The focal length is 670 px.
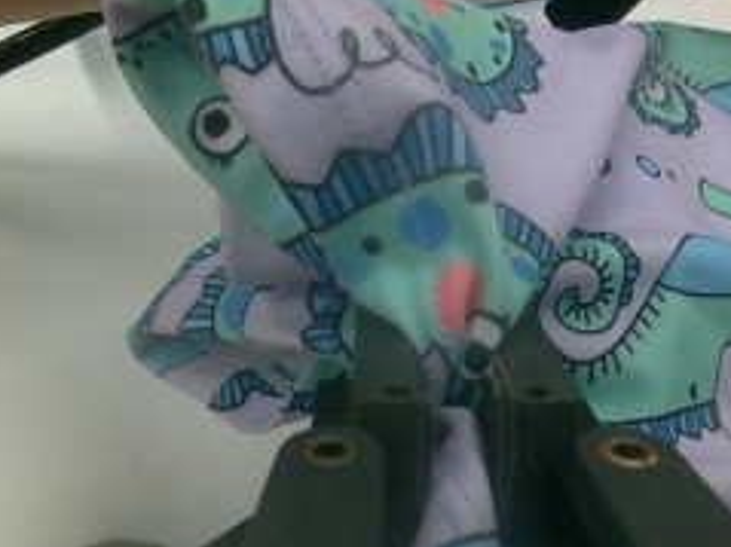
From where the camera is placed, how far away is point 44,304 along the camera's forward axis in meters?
0.26

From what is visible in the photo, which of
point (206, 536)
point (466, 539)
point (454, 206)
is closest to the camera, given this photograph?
point (466, 539)

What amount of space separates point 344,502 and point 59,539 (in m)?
0.17

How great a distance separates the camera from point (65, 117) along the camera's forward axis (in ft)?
1.11

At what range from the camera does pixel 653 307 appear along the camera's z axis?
0.13 meters

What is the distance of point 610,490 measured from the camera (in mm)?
66

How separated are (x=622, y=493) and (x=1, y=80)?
1.277ft

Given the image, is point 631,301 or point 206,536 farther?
point 206,536

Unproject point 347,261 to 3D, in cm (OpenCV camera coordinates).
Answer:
(-0.3, -0.2, 9.6)

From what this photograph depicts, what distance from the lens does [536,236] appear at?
0.357ft

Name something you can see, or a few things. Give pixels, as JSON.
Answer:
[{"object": "cloth", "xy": [677, 261]}]

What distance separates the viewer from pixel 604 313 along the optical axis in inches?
5.01

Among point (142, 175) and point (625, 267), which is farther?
point (142, 175)

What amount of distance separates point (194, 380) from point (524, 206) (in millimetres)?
75

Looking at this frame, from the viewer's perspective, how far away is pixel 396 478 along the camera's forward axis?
7.9cm

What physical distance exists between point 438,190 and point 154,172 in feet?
0.79

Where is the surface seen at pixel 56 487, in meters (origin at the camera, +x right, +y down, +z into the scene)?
(-0.096, 0.067, 0.204)

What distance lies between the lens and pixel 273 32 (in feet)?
0.29
